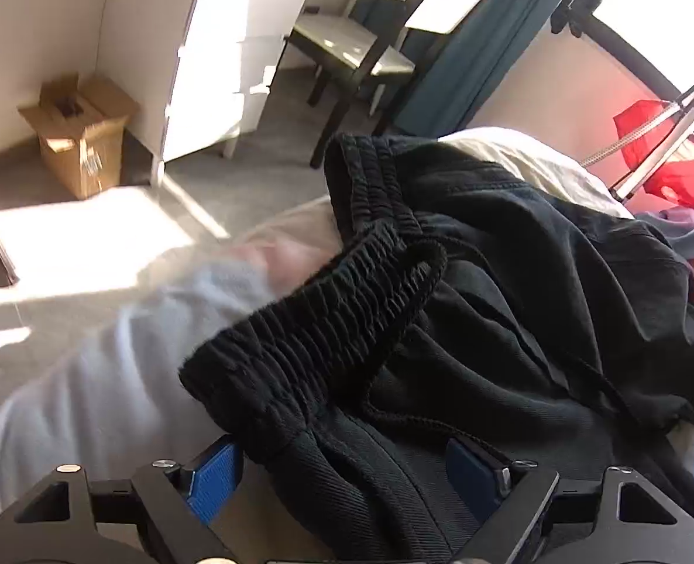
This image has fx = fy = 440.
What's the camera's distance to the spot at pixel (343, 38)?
Roughly 1.39 m
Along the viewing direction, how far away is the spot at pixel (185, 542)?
Roughly 0.06 m
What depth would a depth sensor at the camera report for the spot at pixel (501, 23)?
Roughly 1.48 m
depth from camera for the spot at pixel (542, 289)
Roughly 0.34 m
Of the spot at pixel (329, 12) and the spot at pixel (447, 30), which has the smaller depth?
The spot at pixel (447, 30)
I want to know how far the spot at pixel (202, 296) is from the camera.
Roughly 0.29 m
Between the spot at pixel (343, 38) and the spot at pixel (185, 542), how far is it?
Roughly 1.61 m
